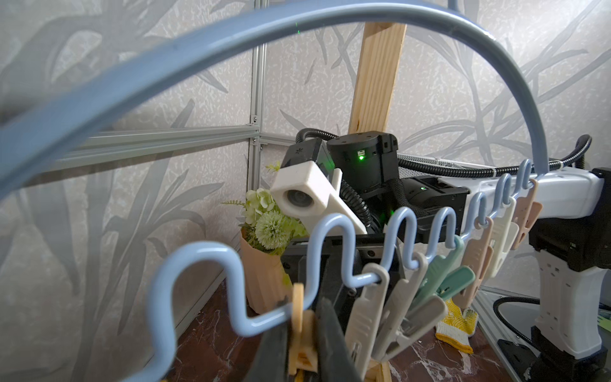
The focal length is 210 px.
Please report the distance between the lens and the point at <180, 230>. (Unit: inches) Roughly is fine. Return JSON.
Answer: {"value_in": 18}
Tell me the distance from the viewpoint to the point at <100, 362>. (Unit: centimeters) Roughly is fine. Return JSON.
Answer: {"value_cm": 33}
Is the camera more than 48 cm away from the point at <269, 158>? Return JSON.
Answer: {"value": true}
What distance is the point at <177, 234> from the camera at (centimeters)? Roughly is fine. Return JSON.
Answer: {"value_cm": 46}
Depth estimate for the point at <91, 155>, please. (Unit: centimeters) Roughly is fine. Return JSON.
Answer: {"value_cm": 24}
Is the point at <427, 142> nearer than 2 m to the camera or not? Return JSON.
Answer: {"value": true}
